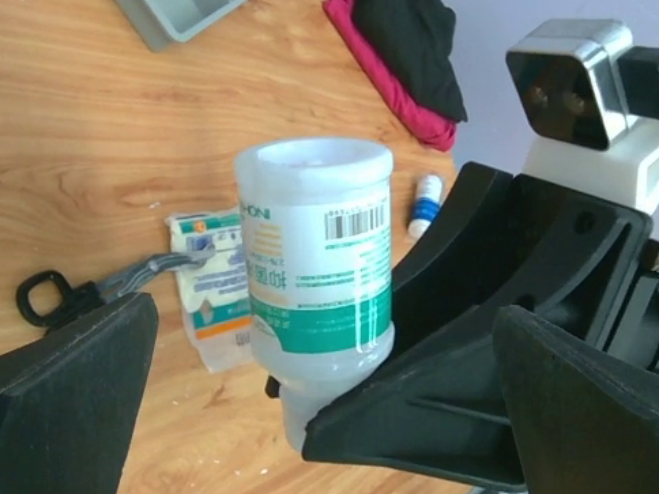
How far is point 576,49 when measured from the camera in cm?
19.4

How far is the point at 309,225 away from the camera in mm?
155

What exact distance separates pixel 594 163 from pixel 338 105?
0.47 m

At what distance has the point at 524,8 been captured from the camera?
0.82 metres

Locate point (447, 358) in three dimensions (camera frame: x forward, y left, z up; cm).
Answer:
(18.2, -3.6, -3.4)

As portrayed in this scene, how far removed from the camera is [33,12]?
391 millimetres

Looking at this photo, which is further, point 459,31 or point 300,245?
point 459,31

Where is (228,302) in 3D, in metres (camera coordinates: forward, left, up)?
(0.458, 0.079, -0.043)

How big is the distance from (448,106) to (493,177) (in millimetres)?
557

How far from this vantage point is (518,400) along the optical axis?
0.13 m

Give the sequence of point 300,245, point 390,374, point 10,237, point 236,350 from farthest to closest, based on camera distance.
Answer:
point 236,350 → point 10,237 → point 390,374 → point 300,245

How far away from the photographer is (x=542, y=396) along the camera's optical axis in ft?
0.38

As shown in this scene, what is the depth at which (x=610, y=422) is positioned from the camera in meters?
0.09

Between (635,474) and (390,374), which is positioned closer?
(635,474)

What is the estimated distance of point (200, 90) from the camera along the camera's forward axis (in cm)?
49.6

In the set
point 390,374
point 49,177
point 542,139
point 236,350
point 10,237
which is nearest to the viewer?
point 390,374

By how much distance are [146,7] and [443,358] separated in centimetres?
37.0

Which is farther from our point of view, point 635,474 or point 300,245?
point 300,245

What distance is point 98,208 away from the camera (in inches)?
15.56

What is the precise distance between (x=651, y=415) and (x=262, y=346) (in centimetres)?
11.8

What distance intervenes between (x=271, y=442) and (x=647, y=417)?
16.36 inches

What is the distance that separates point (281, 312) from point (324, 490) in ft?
1.24

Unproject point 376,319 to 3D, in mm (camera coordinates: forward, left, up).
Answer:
(173, -14, -21)
